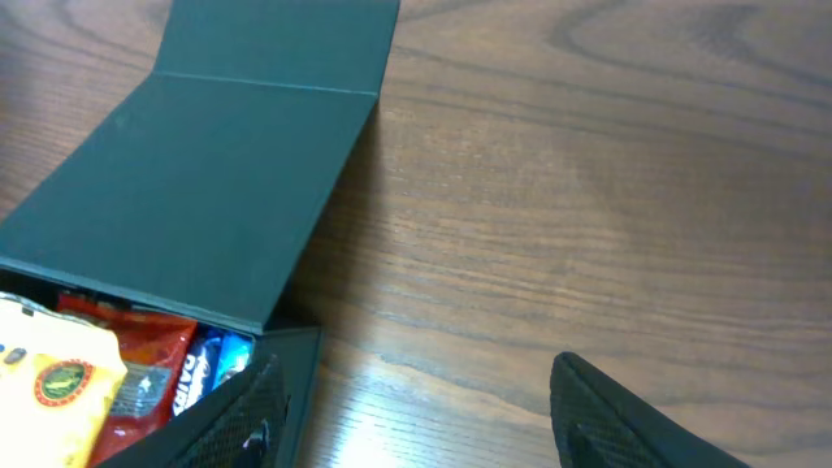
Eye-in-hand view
**Question:** If the photo is revealed on screen with an upward wipe, which of the lid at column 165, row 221 or the yellow packet at column 61, row 365 shows up first? Return JSON.
**Answer:** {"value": "the yellow packet"}

**Question:** Suppose the planner mirrors the frame horizontally. Which side, left or right, holds the lid? Return JSON.
**Answer:** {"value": "right"}

**Question:** Would shoving the lid rightward bring it closer to the middle of the picture? Return JSON.
**Answer:** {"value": "yes"}

